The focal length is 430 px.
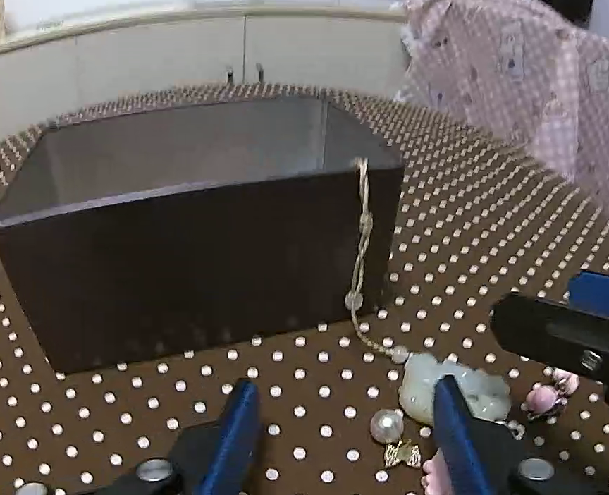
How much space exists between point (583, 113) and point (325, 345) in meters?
0.801

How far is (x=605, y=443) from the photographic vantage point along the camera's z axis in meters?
0.122

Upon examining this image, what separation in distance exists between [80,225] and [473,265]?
17.8 cm

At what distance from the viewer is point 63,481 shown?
0.354ft

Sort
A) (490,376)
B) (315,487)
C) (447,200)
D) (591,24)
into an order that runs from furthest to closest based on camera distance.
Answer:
(591,24)
(447,200)
(490,376)
(315,487)

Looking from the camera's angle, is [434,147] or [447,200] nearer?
[447,200]

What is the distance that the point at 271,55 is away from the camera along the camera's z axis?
0.926m

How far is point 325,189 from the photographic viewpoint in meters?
0.136

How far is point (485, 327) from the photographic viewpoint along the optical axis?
0.569ft

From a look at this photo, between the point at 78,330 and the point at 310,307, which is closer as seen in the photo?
the point at 78,330

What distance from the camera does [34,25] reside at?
1018 mm

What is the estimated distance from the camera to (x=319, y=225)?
0.470 feet

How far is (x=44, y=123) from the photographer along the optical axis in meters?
0.379

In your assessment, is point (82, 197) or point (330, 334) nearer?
point (330, 334)

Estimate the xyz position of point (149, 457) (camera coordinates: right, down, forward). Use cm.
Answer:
(-5.0, 6.5, 12.0)

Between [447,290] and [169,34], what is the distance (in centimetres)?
87.1

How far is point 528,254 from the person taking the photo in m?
0.221

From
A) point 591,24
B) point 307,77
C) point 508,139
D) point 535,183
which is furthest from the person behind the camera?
point 591,24

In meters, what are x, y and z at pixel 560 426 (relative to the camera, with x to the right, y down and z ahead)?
(0.094, 0.065, 0.130)

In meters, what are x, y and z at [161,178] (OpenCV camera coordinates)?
(-0.072, -0.035, 0.209)

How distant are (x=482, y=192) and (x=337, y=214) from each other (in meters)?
0.171

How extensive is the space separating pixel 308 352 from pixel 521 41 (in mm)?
831

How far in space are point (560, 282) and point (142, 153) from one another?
0.222 metres
